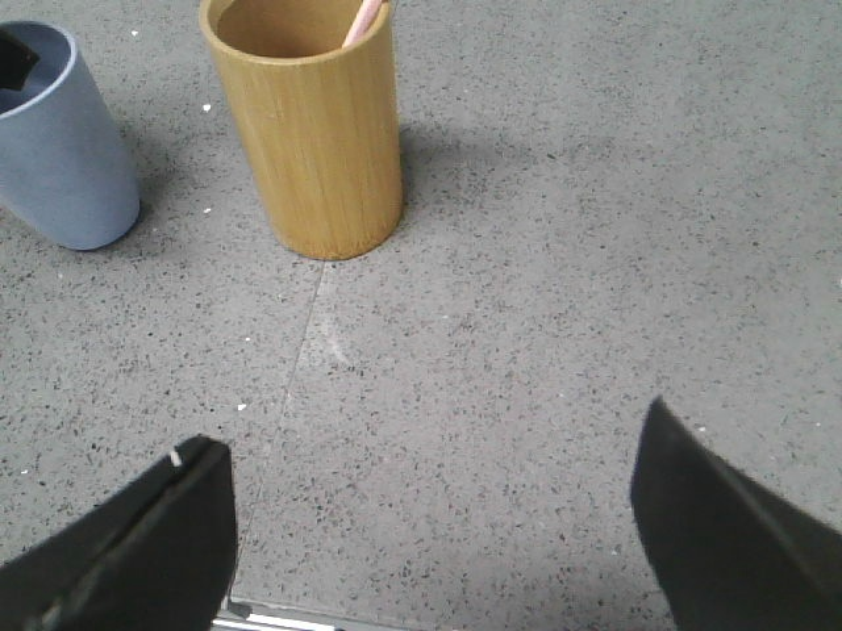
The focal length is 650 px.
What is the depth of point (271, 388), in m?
0.326
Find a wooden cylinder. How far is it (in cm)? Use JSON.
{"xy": [311, 101], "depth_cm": 27.5}
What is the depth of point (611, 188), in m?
0.390
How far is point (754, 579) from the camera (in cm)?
7.7
